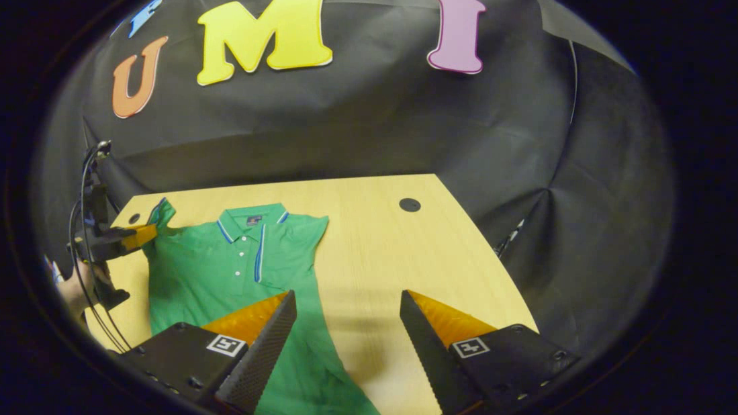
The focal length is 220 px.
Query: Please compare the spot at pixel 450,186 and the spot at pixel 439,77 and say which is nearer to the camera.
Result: The spot at pixel 439,77
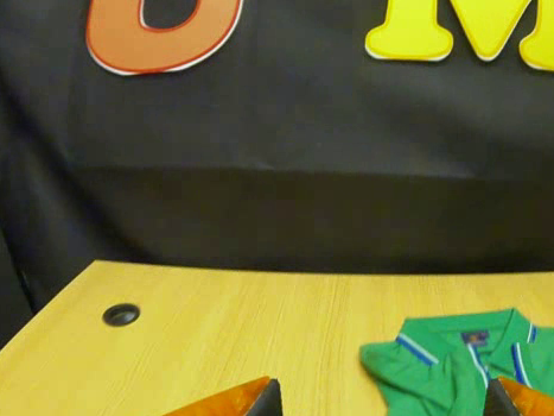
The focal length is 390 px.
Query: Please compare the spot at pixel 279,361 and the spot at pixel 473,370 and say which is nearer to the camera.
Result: The spot at pixel 473,370
